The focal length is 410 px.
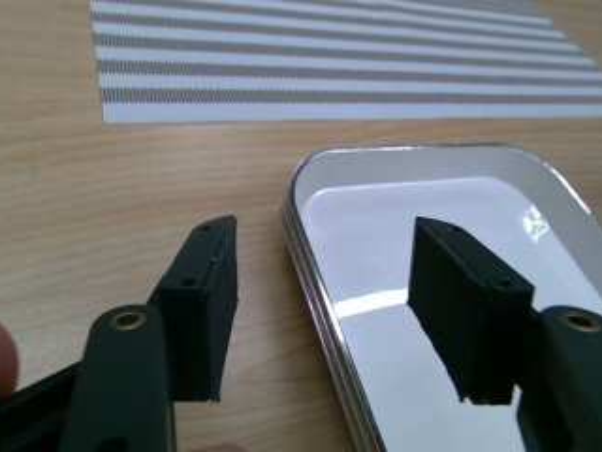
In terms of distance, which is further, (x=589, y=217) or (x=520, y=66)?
(x=520, y=66)

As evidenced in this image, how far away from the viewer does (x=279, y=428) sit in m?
0.14

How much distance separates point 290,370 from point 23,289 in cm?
9.7

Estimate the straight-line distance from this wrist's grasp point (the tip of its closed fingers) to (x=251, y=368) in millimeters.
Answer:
58

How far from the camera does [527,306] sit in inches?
2.81

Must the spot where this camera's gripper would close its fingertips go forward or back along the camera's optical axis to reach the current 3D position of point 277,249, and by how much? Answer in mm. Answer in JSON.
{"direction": "forward", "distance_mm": 63}

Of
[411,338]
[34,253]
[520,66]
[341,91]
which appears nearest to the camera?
[34,253]

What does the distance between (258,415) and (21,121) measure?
6.25 inches

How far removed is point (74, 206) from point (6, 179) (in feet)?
0.09

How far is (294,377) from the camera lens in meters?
0.15

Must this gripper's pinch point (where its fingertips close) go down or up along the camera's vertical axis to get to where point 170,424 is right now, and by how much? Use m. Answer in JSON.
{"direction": "down", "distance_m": 0.017}

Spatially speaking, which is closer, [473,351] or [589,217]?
[473,351]

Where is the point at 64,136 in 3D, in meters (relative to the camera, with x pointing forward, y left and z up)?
(0.177, 0.105, 0.040)

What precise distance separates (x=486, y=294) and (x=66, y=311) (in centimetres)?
13.1

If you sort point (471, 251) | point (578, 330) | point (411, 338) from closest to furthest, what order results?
point (578, 330) < point (471, 251) < point (411, 338)

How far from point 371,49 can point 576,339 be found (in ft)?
0.91

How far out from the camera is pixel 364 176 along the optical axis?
196 mm

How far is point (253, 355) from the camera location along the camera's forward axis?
0.485 feet

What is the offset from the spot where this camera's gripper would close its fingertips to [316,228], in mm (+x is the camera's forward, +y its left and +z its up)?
(70, -1, 6)

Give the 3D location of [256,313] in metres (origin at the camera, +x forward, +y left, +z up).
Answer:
(0.157, 0.017, -0.034)

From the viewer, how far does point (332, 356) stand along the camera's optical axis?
13.3 cm

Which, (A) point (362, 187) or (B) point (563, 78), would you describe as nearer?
(A) point (362, 187)

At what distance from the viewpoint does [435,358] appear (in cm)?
16.6

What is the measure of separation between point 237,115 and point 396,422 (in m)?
0.16

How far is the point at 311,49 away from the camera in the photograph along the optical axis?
0.899 feet

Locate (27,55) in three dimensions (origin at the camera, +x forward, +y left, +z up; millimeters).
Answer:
(198, 136, 85)

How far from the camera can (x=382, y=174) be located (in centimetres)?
20.0
